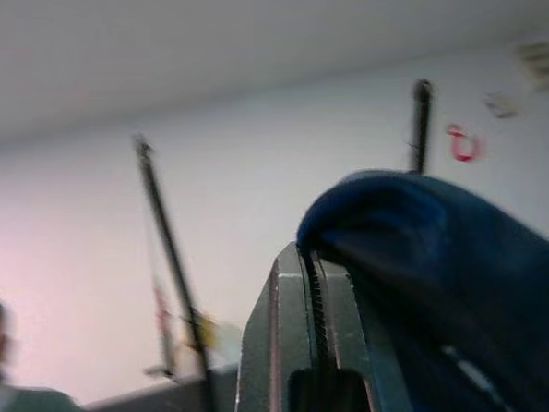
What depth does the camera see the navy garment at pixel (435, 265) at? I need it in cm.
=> 8.7 cm
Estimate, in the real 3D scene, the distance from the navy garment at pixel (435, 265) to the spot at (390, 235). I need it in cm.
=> 1.2 cm
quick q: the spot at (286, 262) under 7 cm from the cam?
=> No
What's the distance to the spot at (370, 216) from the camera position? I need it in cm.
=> 9.5 cm
